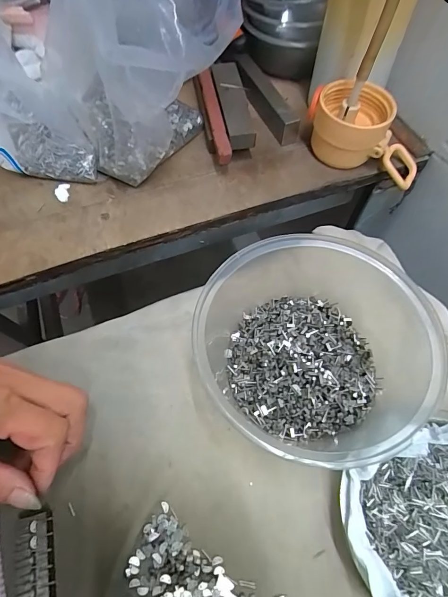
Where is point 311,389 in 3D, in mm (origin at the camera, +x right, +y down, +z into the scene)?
(59, 61, 240)

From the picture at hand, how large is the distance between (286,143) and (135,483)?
317 mm

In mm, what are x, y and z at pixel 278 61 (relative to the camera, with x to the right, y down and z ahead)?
(56, -245, 369)

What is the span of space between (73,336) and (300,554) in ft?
0.726

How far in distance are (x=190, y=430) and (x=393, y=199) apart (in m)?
0.308

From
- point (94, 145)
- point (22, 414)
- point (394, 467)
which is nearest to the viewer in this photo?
point (22, 414)

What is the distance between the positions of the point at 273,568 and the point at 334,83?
36.2cm

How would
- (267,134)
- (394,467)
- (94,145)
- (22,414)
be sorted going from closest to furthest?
(22,414), (394,467), (94,145), (267,134)

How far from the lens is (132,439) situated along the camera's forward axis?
0.793 feet

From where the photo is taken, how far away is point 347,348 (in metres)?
0.251

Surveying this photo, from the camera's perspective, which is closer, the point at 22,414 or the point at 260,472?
the point at 22,414

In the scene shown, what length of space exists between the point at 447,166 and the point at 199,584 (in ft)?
1.289

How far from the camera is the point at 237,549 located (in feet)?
0.701

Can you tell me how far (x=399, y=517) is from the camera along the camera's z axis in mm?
219

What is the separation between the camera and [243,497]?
22.7 cm

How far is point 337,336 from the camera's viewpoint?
0.254 meters

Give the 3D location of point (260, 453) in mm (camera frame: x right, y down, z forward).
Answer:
(24, 103, 238)

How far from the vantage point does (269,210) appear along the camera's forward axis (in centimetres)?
32.3

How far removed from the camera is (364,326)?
0.864ft

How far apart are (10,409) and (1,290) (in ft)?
0.429

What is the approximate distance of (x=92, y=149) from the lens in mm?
312

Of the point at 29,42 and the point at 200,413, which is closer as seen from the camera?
the point at 200,413
